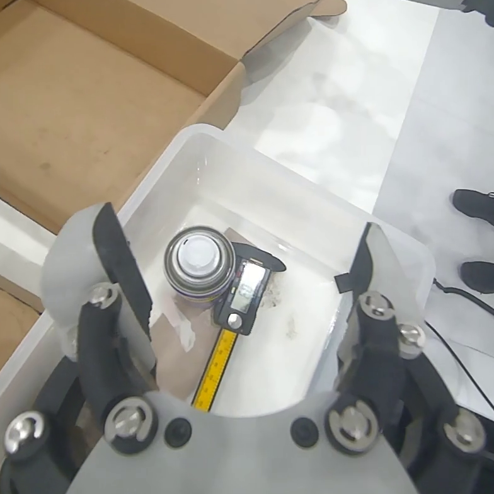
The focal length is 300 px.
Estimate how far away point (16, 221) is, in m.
0.27
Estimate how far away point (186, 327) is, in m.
0.26
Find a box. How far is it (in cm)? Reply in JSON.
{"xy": [49, 66], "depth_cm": 32.6}
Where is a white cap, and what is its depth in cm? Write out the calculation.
Pixel: (198, 253)
Opposite edges: (177, 255), (220, 255)
Apparent size = 220 - 177 = 43 px
Actual size ≈ 2.5 cm
Distance = focal length * actual size / apparent size = 300 * 2.5 / 43 = 17.4 cm
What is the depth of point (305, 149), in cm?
33.6
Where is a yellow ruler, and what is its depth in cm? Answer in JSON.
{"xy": [212, 378], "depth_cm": 23.9}
